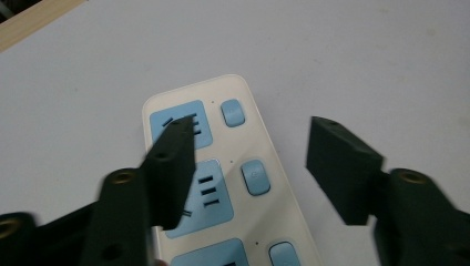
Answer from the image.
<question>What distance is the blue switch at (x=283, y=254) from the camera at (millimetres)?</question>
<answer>It's roughly 106 mm from the lens.</answer>
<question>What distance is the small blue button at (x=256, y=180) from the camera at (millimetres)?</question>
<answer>It's roughly 125 mm from the lens.</answer>
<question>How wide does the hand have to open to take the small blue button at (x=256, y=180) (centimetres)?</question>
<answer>I'd say 1.2 cm.</answer>
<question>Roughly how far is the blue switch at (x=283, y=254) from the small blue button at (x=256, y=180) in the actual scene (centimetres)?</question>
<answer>Around 3.6 cm.</answer>
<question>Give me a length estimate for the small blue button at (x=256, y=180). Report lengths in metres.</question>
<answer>Roughly 0.018 m at its longest.</answer>
